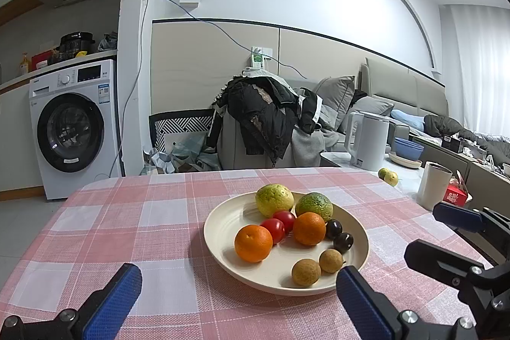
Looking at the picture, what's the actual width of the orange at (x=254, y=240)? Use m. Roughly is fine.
0.04 metres.

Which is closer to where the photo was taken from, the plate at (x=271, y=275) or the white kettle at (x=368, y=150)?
The plate.

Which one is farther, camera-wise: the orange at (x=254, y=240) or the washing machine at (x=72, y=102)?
The washing machine.

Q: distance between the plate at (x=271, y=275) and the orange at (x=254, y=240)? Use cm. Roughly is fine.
4 centimetres.

